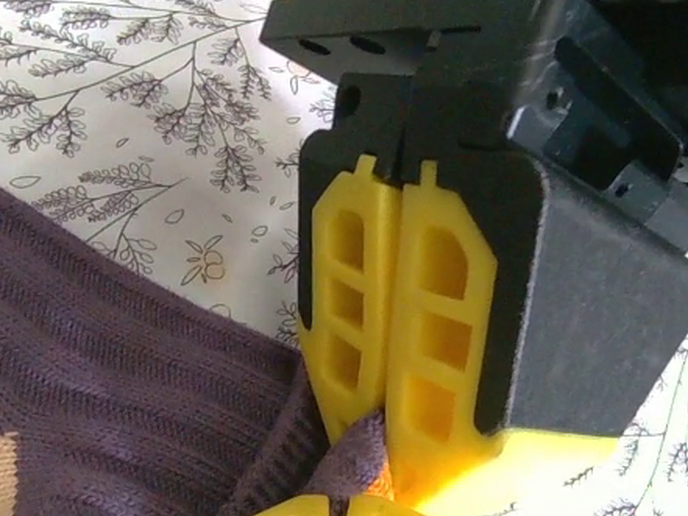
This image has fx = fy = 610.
Between the spot at <200, 113> and the spot at <351, 367>, what's the distance? In inches, please. Roughly is fine.
Answer: 4
Going by depth from the camera, is the spot at <378, 13> the nearer one relative to the spot at <239, 370>? Answer yes or no.
Answer: Yes
Range to the spot at <437, 314>? In inches, please. Roughly is fine.
Answer: 4
What's the z-distance of the spot at <351, 367> from the camera? In inches, please. Roughly is fine.
Answer: 5
Give me the depth of the spot at <200, 113>. In inches, please. Roughly is fine.
Answer: 7
